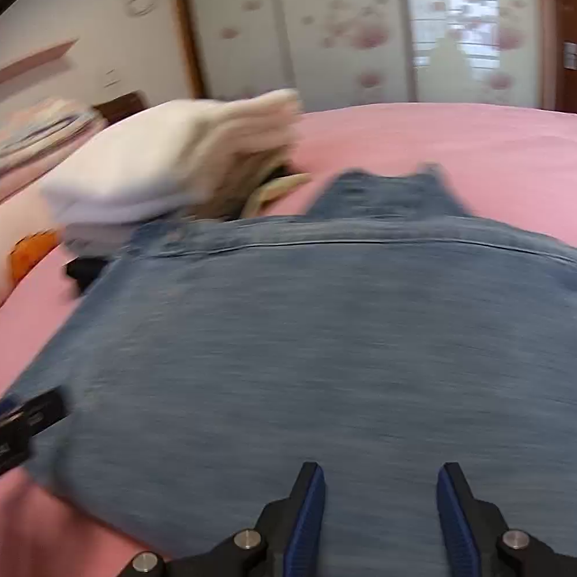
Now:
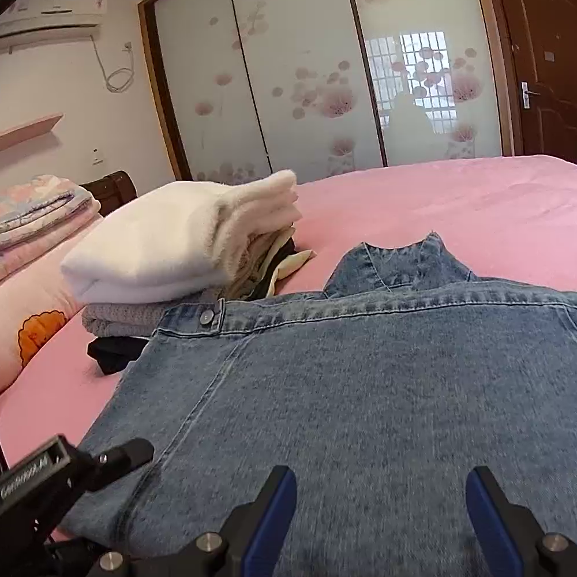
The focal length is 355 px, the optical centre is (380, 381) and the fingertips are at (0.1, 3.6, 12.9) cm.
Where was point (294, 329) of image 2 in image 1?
[259, 252]
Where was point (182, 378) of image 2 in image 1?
[136, 301]
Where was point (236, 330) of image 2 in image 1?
[200, 251]
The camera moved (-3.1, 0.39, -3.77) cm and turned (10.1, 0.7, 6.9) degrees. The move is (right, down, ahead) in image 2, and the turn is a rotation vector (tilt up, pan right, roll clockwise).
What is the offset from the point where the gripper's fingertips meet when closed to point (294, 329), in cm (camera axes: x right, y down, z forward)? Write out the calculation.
Match in image 1: (259, 252)
Lens distortion: too large to triangulate
Depth ~ 28.9 cm
Right of the camera ~ -7.2 cm
Down from the camera ~ -4.3 cm
Offset = (right, down, depth) - fingertips = (-7.2, -4.3, 28.9) - (0.1, 3.6, 12.9) = (-7.3, -7.9, 16.0) cm
Between the fingers? no
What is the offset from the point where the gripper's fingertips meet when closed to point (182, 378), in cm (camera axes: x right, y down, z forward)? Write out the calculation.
Match in image 1: (136, 301)
Lens distortion: too large to triangulate
Depth ~ 27.9 cm
Right of the camera ~ -17.5 cm
Down from the camera ~ -0.2 cm
Offset = (right, down, depth) - fingertips = (-17.5, -0.2, 27.9) - (0.1, 3.6, 12.9) = (-17.6, -3.8, 15.0) cm
Between the fingers? no
